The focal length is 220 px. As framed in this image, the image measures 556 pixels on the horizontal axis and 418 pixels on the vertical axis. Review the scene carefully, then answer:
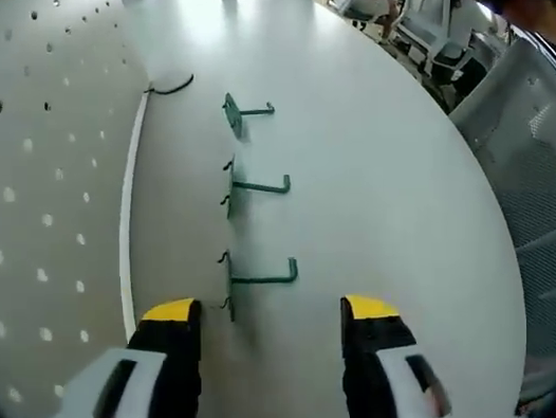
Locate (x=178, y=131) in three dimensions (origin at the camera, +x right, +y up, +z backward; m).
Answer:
(-0.090, 0.069, -0.178)

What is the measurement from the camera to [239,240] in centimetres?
14.0

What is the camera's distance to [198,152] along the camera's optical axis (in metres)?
0.17

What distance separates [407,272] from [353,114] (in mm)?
147

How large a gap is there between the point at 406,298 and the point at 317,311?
0.06m

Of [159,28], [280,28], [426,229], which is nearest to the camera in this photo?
[426,229]

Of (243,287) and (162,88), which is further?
(162,88)

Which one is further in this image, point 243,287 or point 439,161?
point 439,161

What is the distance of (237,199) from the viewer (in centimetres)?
15.2

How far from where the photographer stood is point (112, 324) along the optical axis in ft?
0.30

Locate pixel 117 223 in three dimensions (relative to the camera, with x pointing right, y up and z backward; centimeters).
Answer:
(-11.2, -1.2, -12.8)

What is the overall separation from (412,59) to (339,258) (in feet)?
7.96

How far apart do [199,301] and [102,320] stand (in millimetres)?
62

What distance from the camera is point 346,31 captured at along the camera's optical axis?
11.62 inches

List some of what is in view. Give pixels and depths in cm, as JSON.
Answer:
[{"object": "table", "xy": [381, 202], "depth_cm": 15.4}]

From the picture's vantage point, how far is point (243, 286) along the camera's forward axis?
0.13m

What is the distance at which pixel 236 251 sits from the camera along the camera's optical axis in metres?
0.14

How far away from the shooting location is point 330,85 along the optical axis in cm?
21.1
